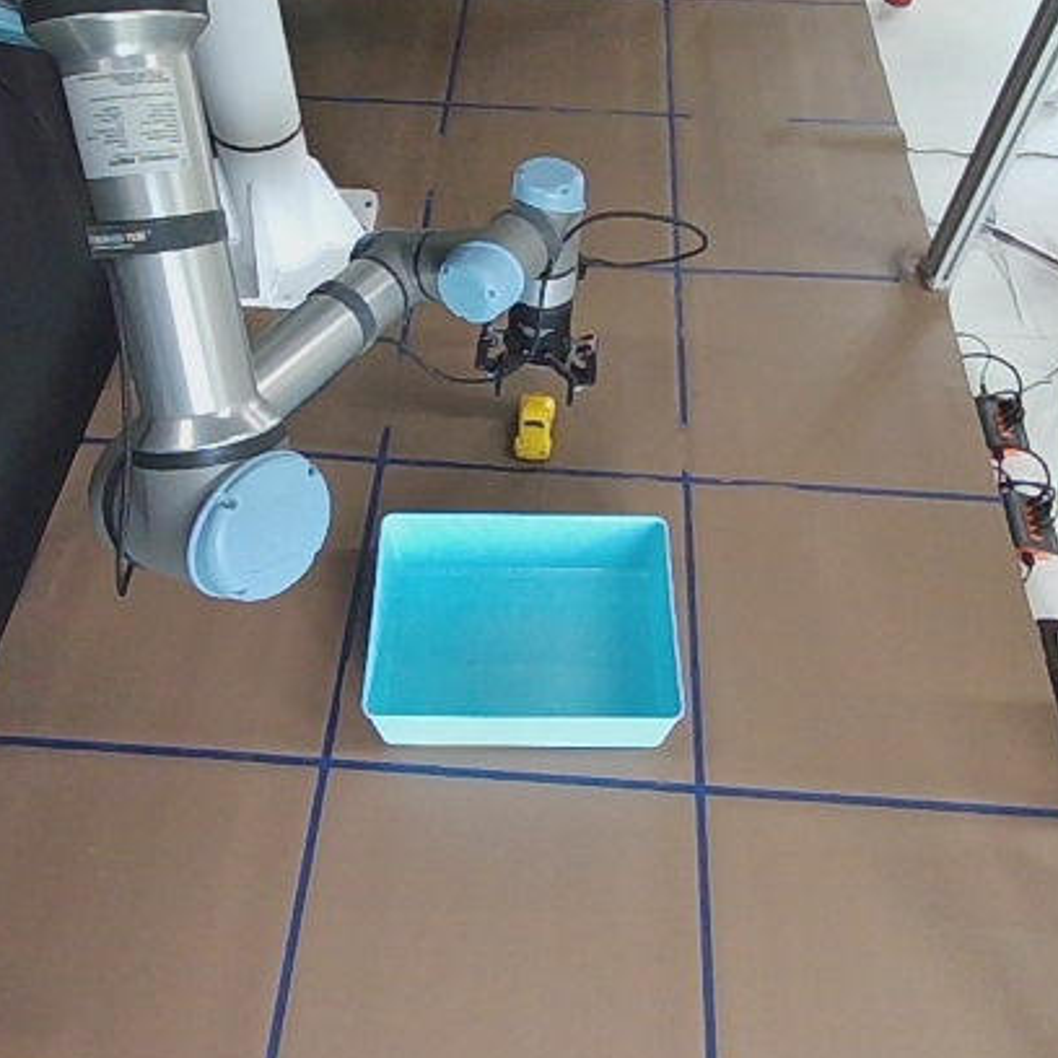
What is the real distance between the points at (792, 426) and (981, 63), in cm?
119.1
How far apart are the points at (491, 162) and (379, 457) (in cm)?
64.7
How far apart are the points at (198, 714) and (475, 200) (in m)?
0.929
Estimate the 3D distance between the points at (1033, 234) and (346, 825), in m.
1.498
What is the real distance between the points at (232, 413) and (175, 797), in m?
0.511
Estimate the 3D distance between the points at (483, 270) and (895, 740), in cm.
66.6
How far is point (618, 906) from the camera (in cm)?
94.0
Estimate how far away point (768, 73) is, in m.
1.777
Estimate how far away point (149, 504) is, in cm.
70.8
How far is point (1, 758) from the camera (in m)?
1.027
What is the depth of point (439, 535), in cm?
111.2
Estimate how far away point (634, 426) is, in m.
1.287
